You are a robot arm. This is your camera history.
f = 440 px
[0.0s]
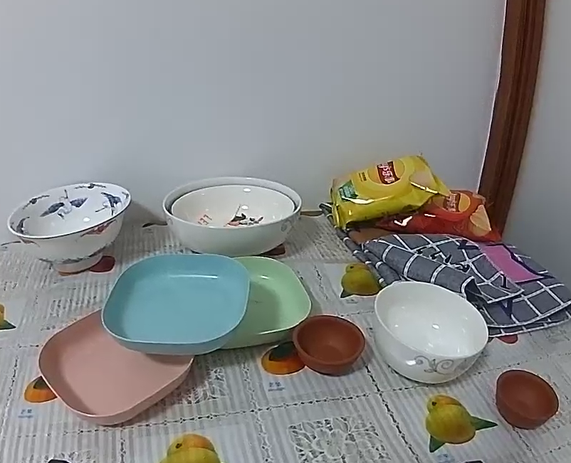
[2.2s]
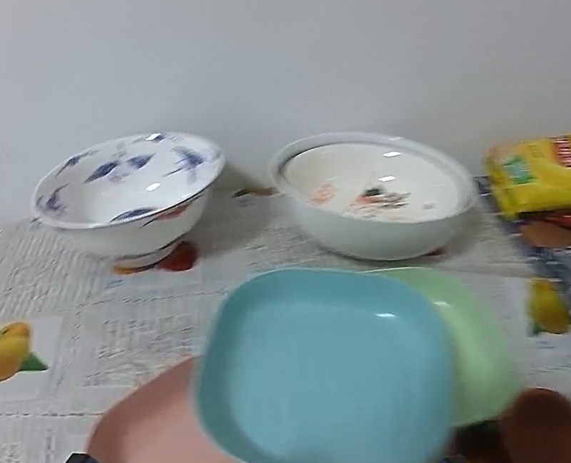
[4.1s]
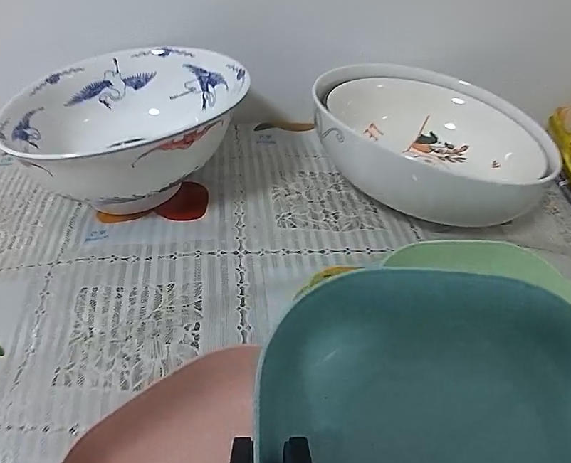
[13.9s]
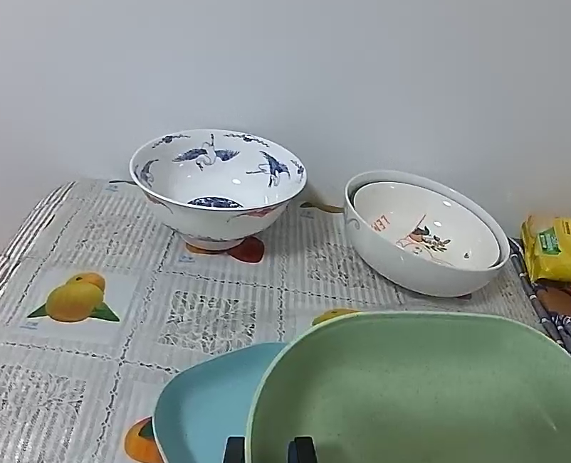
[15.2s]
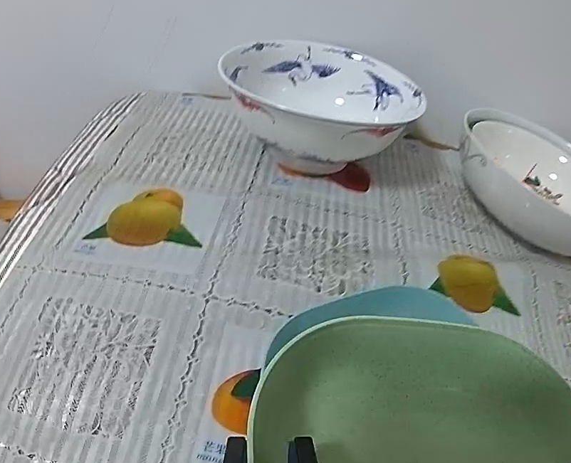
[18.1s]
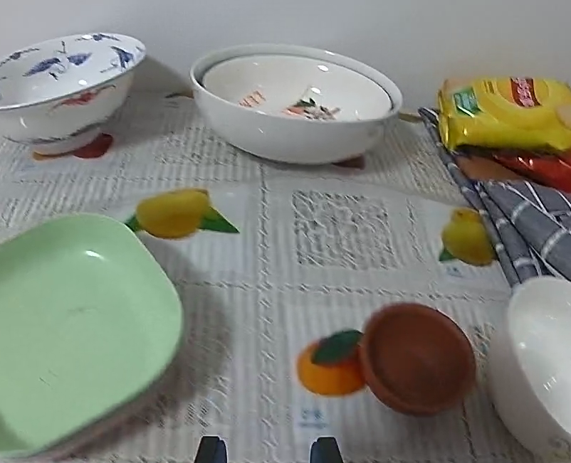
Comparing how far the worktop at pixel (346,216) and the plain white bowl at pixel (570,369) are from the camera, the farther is the worktop.
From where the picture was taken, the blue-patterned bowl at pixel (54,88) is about 432 millimeters away.
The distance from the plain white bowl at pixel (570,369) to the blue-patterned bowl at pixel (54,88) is 554 millimeters.
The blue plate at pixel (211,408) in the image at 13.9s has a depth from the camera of 290 millimeters.
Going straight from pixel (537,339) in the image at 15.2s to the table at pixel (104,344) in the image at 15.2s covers 306 millimeters.
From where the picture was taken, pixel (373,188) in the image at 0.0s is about 684 millimeters away.
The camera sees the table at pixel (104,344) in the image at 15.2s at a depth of 236 millimeters.
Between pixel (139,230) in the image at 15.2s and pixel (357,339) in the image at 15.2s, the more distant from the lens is pixel (139,230) in the image at 15.2s.
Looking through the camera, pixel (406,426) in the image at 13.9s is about 149 millimeters away.
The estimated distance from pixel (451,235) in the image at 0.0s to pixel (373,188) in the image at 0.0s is 141 millimeters.
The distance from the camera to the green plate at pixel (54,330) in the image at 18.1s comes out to 231 millimeters.
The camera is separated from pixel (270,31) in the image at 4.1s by 367 millimeters.
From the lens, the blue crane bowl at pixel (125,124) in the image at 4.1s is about 354 millimeters away.
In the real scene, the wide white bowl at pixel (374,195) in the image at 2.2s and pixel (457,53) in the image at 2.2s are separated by 210 millimeters, point to point.
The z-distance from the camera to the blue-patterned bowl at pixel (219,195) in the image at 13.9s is 523 millimeters.
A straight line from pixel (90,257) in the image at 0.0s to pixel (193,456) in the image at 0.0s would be 341 millimeters long.
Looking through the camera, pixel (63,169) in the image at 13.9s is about 548 millimeters away.
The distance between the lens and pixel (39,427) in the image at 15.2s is 192 millimeters.
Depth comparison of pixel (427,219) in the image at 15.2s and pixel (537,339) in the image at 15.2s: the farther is pixel (427,219) in the image at 15.2s.
